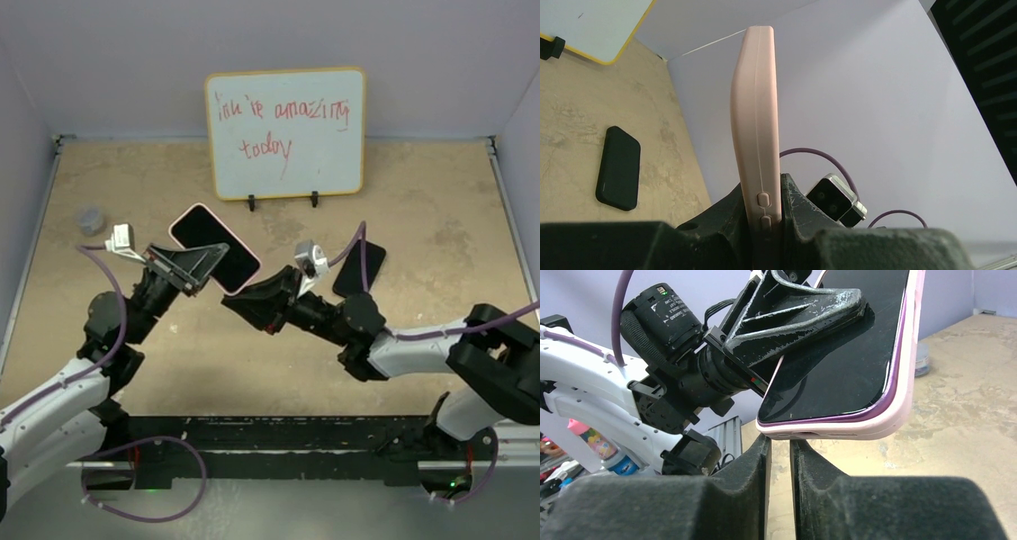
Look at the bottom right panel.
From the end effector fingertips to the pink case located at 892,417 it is 8.2 cm.
